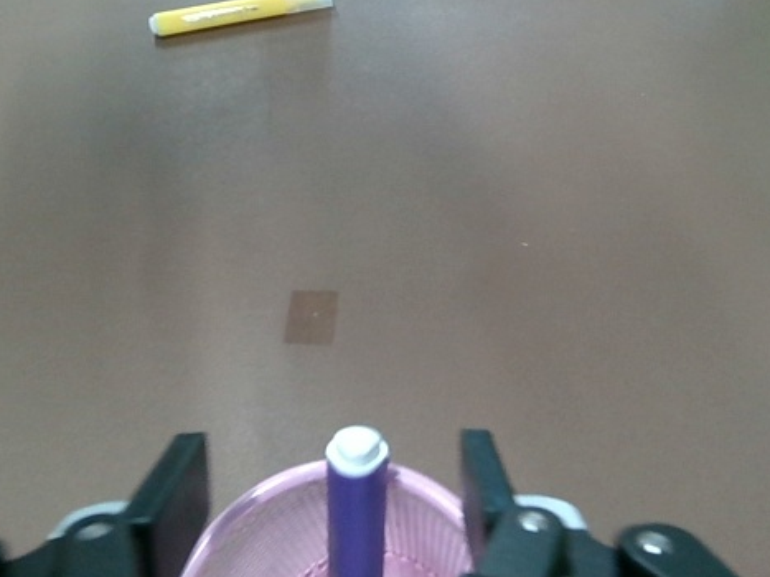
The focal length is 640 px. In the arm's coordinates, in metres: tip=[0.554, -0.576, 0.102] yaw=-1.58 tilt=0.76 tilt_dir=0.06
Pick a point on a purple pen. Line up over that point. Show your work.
Purple pen: pixel (356, 516)
Spot straight below the gripper: (334, 459)
Gap right in the picture ≈ 0.006 m
Gap up in the picture ≈ -0.015 m
Picture right, in the arm's axes = (cos(yaw), sin(yaw)) = (cos(-1.58), sin(-1.58)) = (-0.009, -1.000)
Picture up, in the arm's axes = (-sin(yaw), cos(yaw)) = (1.000, -0.009)
Move = gap right × picture right + gap up × picture up = 0.006 × (-0.009, -1.000) + (-0.015) × (1.000, -0.009) = (-0.015, -0.006) m
Goal = tip + move = (0.554, -0.576) + (-0.015, -0.006) = (0.539, -0.582) m
Distance to move = √((-0.015)² + (-0.006)²) = 0.016 m
Lined up to begin with (within 0.02 m)? 0.016 < 0.02, so yes
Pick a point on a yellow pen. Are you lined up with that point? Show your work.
Yellow pen: pixel (241, 12)
Spot straight below the gripper: (334, 459)
Gap right in the picture ≈ -0.092 m
Gap up in the picture ≈ 0.356 m
Picture right, in the arm's axes = (cos(yaw), sin(yaw)) = (cos(-1.58), sin(-1.58)) = (-0.009, -1.000)
Picture up, in the arm's axes = (-sin(yaw), cos(yaw)) = (1.000, -0.009)
Move = gap right × picture right + gap up × picture up = -0.092 × (-0.009, -1.000) + 0.356 × (1.000, -0.009) = (0.357, 0.089) m
Goal = tip + move = (0.554, -0.576) + (0.357, 0.089) = (0.911, -0.487) m
Distance to move = √(0.357² + 0.089²) = 0.368 m
Lined up (within 0.02 m)? 0.368 ≥ 0.02, so no
